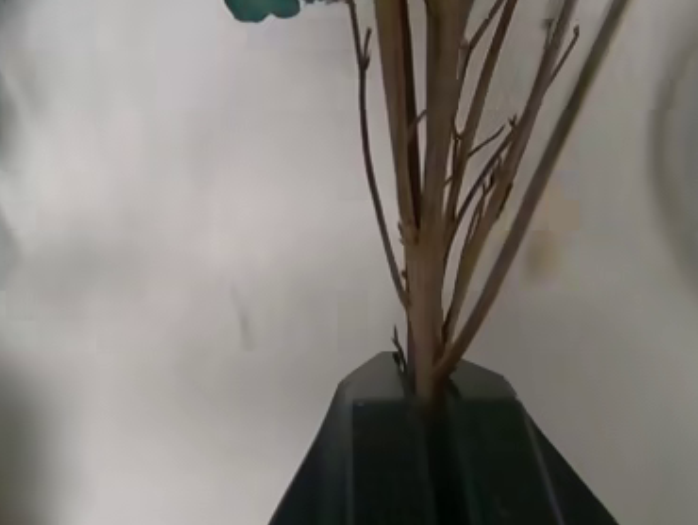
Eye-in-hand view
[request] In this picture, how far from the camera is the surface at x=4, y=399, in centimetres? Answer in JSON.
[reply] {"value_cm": 14.8}
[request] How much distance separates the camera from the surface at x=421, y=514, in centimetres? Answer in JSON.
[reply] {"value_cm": 6.6}
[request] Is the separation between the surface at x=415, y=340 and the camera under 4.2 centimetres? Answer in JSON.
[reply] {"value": false}
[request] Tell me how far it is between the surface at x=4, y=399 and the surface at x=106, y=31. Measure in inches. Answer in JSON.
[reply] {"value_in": 3.4}
